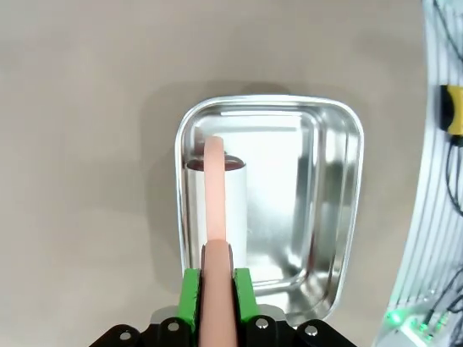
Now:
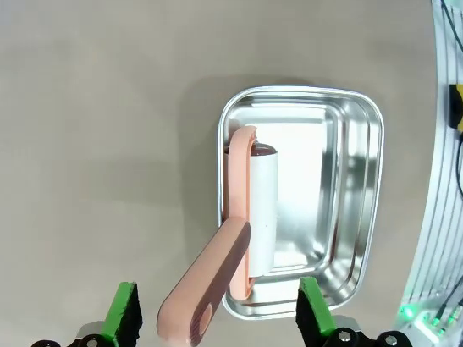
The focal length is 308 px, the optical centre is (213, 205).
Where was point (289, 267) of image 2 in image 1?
[262, 282]
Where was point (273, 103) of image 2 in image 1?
[243, 110]
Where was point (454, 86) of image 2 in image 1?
[446, 87]
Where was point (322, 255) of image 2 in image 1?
[298, 269]
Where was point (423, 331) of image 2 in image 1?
[410, 337]
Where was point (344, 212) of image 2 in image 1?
[321, 224]
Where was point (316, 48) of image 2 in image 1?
[291, 49]
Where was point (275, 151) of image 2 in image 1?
[243, 165]
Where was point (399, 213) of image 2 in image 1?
[381, 224]
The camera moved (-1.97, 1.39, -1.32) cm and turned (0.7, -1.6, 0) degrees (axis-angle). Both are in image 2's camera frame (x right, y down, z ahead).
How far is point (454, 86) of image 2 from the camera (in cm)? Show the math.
Match in image 1: (446, 87)
Lens distortion: too large to triangulate
Depth ≈ 37.9 cm
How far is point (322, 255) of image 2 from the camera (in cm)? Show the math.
Match in image 1: (298, 269)
Lens distortion: too large to triangulate
Depth ≈ 29.3 cm
